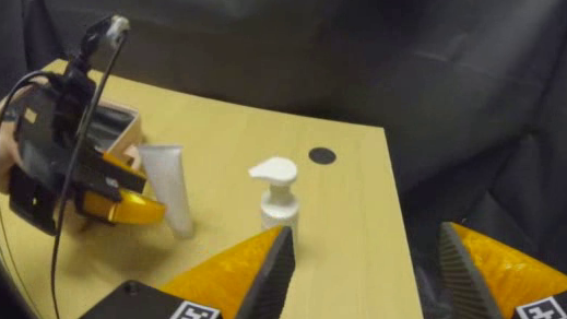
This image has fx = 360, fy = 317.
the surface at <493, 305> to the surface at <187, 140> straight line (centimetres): 69.4
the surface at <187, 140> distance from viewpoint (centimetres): 72.1
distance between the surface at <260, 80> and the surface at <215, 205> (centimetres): 37.0
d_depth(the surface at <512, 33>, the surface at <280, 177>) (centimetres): 23.6
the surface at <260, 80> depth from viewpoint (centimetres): 80.4
